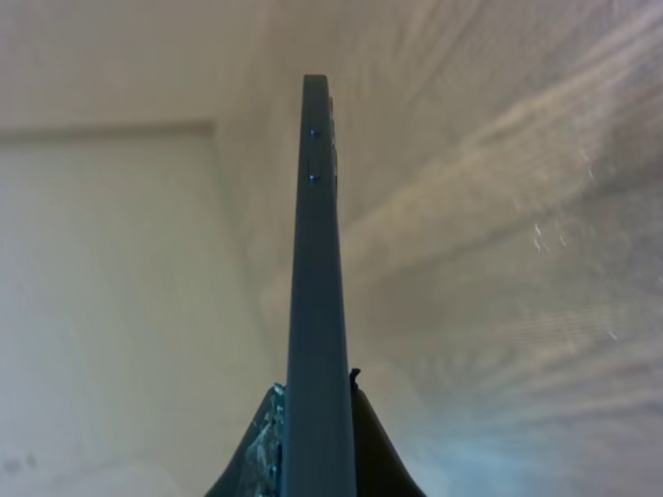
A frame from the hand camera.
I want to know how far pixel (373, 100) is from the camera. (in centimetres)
Pixel (373, 100) sits about 44.9 centimetres away.

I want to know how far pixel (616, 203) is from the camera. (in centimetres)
Pixel (616, 203) sits about 26.0 centimetres away.

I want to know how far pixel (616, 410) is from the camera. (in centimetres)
Pixel (616, 410) sits about 28.7 centimetres away.

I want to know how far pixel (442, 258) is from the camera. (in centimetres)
Pixel (442, 258) sits about 40.5 centimetres away.

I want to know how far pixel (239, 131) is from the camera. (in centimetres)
Pixel (239, 131) sits about 84.0 centimetres away.

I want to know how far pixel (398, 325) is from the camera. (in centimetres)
Pixel (398, 325) sits about 49.3 centimetres away.

